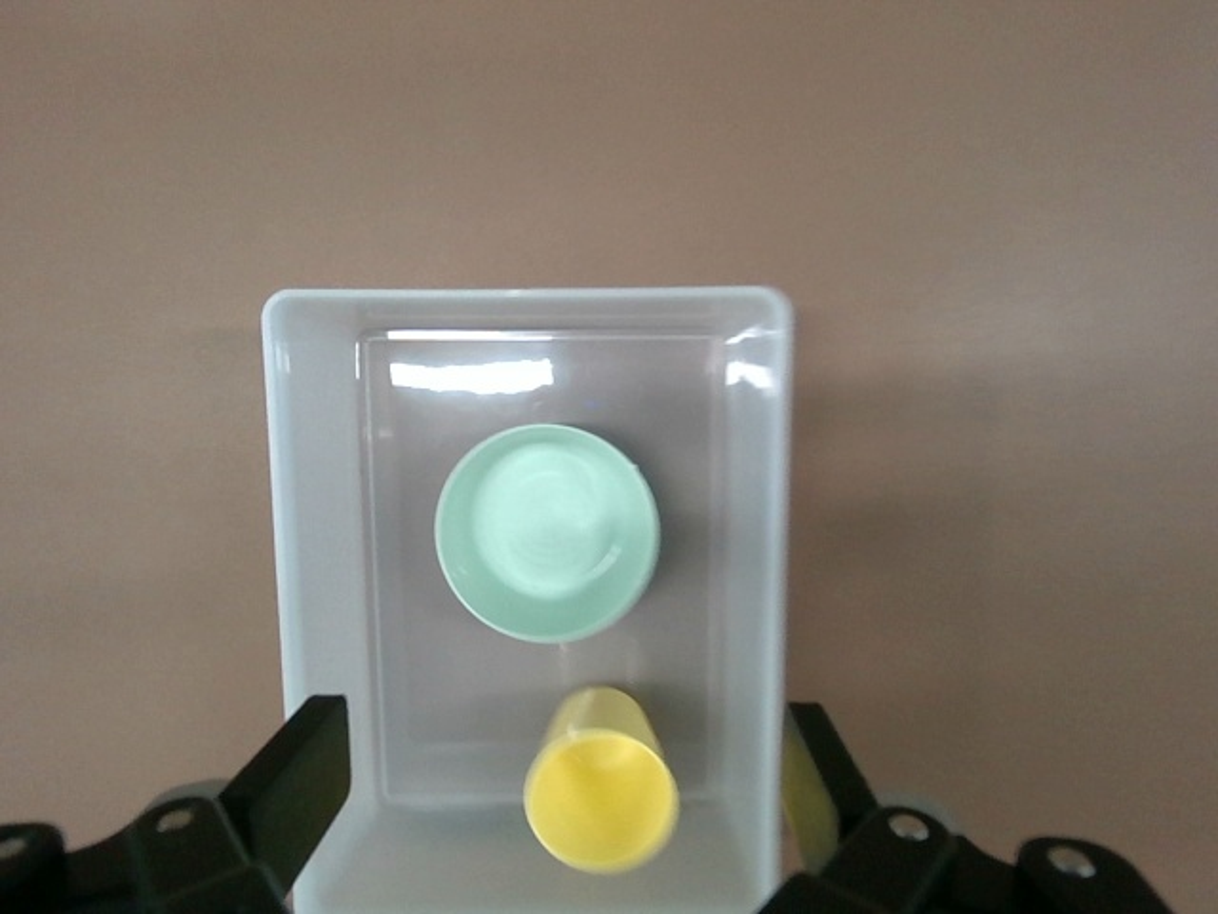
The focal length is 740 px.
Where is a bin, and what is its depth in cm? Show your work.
Position in the image: (524, 303)
Edge pixels: (278, 600), (785, 600)
Size in the image = 785 - 278 = 507 px
Actual size ≈ 24.4 cm
Distance = focal length * actual size / size in the image = 740 * 24.4 / 507 = 35.6 cm
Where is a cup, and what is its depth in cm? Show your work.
Position in the image: (600, 789)
Edge pixels: (562, 706), (630, 869)
Size in the image = sqrt((630 - 562)^2 + (869 - 706)^2) = 177 px
Actual size ≈ 9.4 cm
Distance = focal length * actual size / size in the image = 740 * 9.4 / 177 = 39.3 cm
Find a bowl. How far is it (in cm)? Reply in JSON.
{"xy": [547, 532], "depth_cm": 45.2}
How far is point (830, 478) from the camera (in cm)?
45.4
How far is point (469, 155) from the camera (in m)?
0.43
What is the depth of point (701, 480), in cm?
45.2
